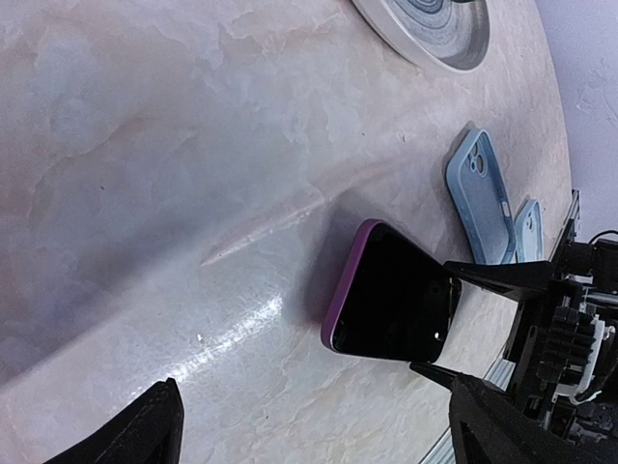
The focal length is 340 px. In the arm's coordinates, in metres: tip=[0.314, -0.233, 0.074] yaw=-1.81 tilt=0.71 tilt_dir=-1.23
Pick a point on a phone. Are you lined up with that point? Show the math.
Phone: pixel (391, 311)
Spot straight below the gripper: (227, 334)
Gap right in the image ≈ 0.093 m
Gap up in the image ≈ -0.004 m
Image right, in the arm's axes = (cos(yaw), sin(yaw)) = (cos(-1.81), sin(-1.81)) = (-0.237, -0.972)
Image up, in the arm's axes = (-sin(yaw), cos(yaw)) = (0.972, -0.237)
Move = gap right × image right + gap up × image up = 0.093 × (-0.237, -0.972) + (-0.004) × (0.972, -0.237) = (-0.026, -0.089) m
Target = tip + move = (0.314, -0.233) + (-0.026, -0.089) = (0.288, -0.322) m
Length of the move = √((-0.026)² + (-0.089)²) = 0.093 m
Lined up (within 0.02 m)? 0.093 ≥ 0.02, so no
